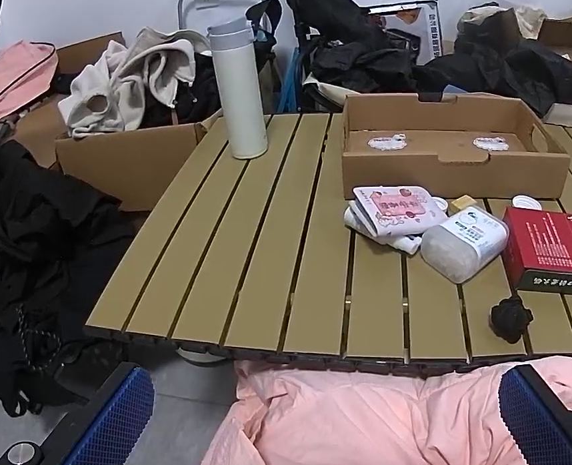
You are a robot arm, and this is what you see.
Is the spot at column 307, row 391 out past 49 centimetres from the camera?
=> no
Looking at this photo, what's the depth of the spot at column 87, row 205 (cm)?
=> ~76.9 centimetres
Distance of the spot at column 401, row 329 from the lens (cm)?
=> ~36.8 centimetres
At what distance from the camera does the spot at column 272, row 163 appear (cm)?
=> ~63.4 centimetres
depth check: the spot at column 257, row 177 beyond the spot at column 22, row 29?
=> no
